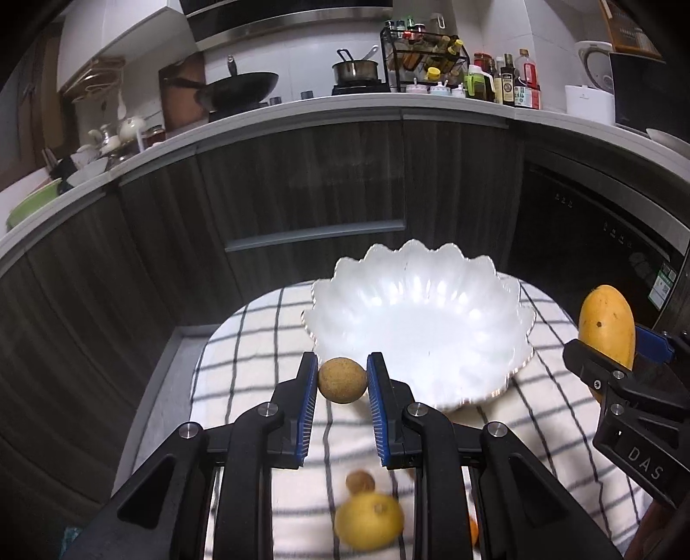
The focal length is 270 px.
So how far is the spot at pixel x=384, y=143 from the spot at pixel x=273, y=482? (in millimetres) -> 762 millimeters
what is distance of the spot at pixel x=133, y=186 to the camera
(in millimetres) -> 632 millimeters
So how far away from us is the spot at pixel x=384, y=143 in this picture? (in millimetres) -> 641 millimeters
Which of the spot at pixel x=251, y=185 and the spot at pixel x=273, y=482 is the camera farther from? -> the spot at pixel x=251, y=185
